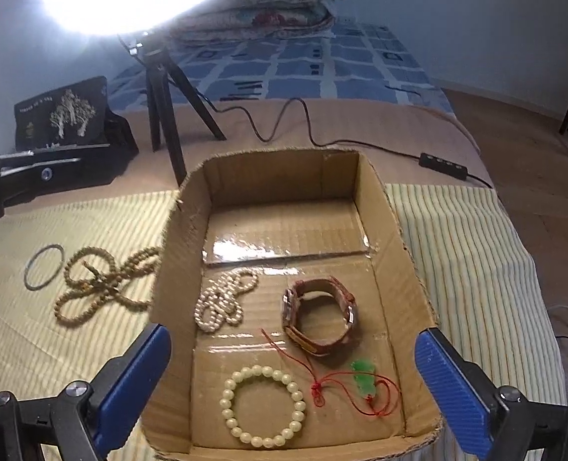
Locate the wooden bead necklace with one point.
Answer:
(108, 283)

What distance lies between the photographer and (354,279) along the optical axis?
0.856 ft

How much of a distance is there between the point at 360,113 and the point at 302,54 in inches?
17.70

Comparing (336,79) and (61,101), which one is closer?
(61,101)

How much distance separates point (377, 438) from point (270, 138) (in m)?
0.391

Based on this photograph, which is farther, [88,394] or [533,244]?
[533,244]

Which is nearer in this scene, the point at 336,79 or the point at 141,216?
the point at 141,216

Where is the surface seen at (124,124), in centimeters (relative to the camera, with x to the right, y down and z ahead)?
(-24.1, -16.1, 40.0)

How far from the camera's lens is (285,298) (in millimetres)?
232

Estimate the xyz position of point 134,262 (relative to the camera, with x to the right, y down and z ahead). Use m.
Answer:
(-0.153, 0.032, 0.286)

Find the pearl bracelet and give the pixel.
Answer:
[264,408]

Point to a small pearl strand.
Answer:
(224,298)

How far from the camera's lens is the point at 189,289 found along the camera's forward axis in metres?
0.244

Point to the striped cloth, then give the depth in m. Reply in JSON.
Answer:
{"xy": [477, 291], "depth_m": 0.241}

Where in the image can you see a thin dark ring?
(45,267)

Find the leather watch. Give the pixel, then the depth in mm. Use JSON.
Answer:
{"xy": [321, 317], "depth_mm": 239}

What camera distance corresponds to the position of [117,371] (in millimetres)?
75

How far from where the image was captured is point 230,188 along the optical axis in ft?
1.039

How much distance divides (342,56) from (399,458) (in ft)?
2.989

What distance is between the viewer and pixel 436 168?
14.50 inches

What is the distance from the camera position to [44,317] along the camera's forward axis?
0.810 feet

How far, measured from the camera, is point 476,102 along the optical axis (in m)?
1.320

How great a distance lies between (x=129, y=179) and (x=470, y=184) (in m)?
0.472
